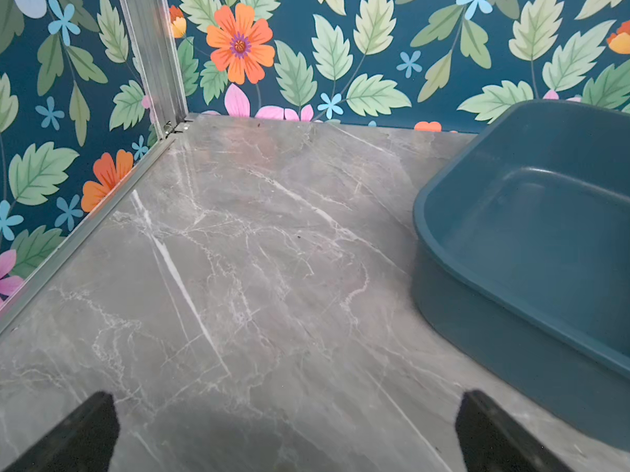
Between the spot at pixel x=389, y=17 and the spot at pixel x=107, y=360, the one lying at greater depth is the spot at pixel x=389, y=17.
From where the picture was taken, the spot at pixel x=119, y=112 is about 40.0 centimetres away.
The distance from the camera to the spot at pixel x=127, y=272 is 25.3 centimetres.
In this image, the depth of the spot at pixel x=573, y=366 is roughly 16.1 centimetres.
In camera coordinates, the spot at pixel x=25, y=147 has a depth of 29.0 centimetres.
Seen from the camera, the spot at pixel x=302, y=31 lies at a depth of 40.5 centimetres.
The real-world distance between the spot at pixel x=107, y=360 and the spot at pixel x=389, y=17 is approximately 40.2 centimetres.
